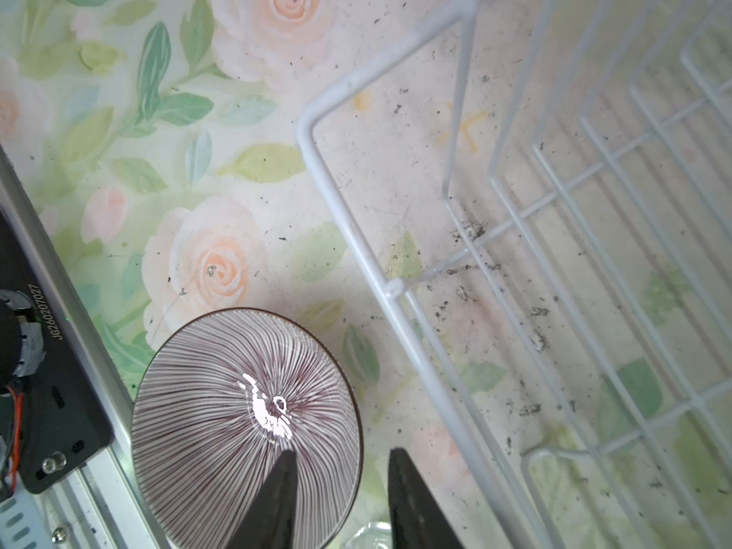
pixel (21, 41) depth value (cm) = 22
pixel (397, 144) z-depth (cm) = 20
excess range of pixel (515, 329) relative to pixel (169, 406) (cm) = 3
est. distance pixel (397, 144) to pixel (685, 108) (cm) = 15
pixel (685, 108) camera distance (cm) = 19
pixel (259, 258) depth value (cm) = 20
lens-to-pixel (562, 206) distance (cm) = 19
